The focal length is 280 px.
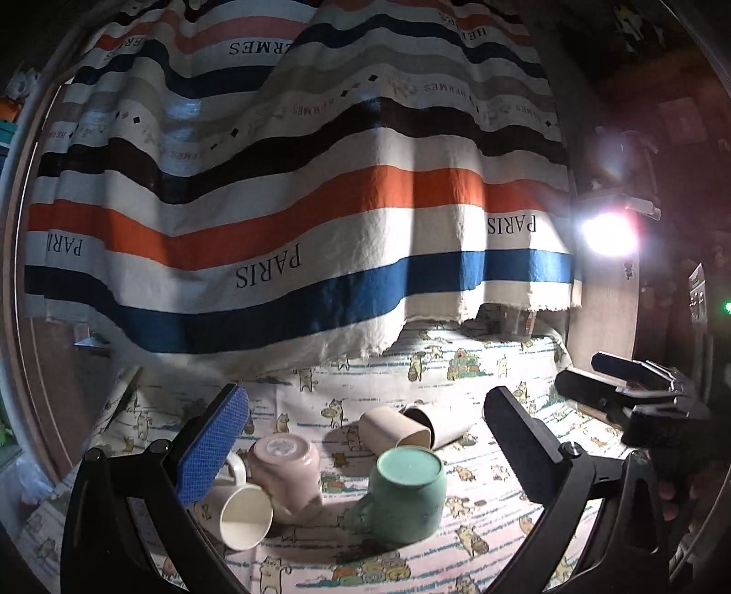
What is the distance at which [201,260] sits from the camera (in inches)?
15.28

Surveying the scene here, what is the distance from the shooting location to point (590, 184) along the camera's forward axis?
1.373ft

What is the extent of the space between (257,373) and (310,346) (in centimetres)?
8.8

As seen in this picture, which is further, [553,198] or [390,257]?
[553,198]

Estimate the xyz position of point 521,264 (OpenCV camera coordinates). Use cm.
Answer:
(30.1, -7.8, 47.3)

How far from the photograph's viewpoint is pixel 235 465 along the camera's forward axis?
0.215m

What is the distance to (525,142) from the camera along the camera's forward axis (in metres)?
0.433

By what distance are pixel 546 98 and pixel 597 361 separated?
65.4cm

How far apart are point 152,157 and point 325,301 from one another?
16.31 inches

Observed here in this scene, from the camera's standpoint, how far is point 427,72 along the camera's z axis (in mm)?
387

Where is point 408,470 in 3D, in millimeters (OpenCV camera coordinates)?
(44, 165, 244)

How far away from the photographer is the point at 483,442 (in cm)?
41.3

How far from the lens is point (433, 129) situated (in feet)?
1.307

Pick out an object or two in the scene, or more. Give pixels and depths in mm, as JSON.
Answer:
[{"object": "cream cup", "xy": [245, 514], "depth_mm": 226}]

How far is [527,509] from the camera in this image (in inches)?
9.25

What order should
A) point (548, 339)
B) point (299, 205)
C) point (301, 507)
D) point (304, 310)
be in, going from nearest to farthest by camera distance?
point (301, 507) < point (304, 310) < point (299, 205) < point (548, 339)

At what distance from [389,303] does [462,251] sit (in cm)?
14.8

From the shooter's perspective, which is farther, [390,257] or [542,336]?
[542,336]
